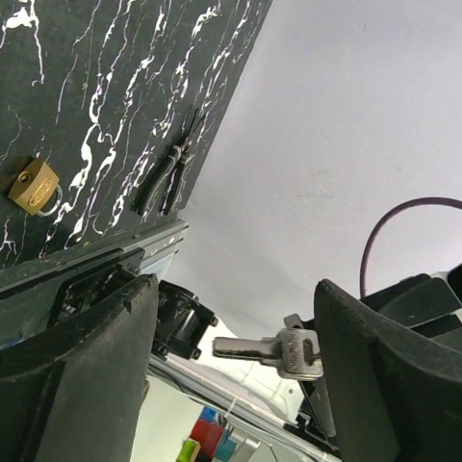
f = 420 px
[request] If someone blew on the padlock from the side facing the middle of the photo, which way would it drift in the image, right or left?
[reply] left
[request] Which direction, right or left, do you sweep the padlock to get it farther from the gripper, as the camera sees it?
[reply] left
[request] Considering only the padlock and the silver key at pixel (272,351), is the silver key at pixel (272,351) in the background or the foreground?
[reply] the foreground
